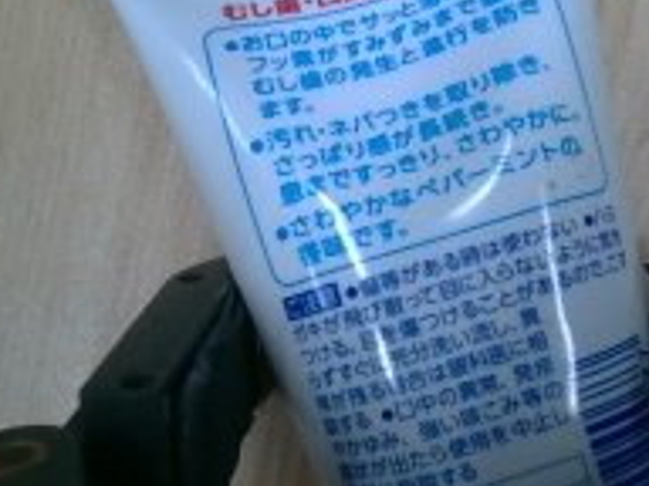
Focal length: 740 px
Looking at this photo, what's the depth of the surface at column 552, row 96?
(A) 155 millimeters (B) 83 millimeters
B

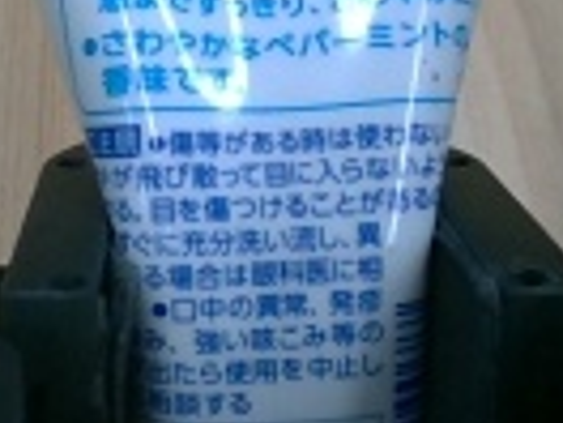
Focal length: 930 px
Looking at this photo, what's the depth of the tube seen at column 270, row 19?
(A) 74 millimeters (B) 18 millimeters (C) 152 millimeters (D) 36 millimeters
A

